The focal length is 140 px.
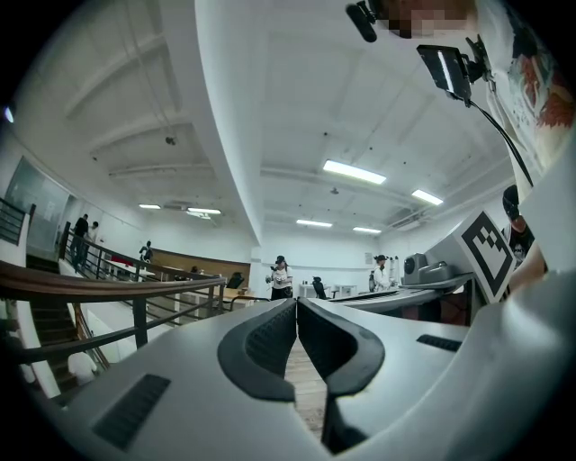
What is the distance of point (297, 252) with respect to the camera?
5.679 metres

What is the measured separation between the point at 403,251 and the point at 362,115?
530.0 centimetres

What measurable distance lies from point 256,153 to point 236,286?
2.923 m

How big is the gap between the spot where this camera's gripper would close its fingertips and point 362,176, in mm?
2589

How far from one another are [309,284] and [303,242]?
1.763m

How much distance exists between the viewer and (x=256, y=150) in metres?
2.394

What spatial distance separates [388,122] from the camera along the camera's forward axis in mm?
1842

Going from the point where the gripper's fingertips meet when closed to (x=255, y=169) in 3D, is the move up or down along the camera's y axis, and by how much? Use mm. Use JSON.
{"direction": "up", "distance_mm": 1337}

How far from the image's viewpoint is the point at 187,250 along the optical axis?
4.935m

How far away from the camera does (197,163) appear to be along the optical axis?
2936 mm

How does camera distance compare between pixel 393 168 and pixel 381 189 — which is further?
pixel 381 189

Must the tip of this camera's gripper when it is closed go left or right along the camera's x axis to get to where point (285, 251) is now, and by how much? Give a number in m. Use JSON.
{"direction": "left", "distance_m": 0.342}

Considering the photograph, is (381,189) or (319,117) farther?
(381,189)

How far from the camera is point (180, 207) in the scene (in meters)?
3.889

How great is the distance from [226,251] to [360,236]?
20.267 ft

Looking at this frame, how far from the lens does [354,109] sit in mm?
1768

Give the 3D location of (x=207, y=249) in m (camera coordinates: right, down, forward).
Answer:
(-3.612, 0.802, 5.119)

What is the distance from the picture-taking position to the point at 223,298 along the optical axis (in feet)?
5.654

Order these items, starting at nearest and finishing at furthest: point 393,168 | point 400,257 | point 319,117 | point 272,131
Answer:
1. point 319,117
2. point 272,131
3. point 393,168
4. point 400,257

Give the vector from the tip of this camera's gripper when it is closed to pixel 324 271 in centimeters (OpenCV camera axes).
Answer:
(130.9, 170.1, 553.7)

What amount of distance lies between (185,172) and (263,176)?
2.209 m

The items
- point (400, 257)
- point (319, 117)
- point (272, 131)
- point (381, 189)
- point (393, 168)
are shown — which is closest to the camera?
point (319, 117)

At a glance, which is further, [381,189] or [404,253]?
[404,253]

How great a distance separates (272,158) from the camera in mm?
2956

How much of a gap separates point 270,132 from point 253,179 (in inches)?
40.02

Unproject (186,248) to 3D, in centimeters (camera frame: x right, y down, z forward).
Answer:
(-459.0, 74.5, 494.6)

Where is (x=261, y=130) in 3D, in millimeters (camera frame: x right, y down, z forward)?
(-637, -1987, 2290)
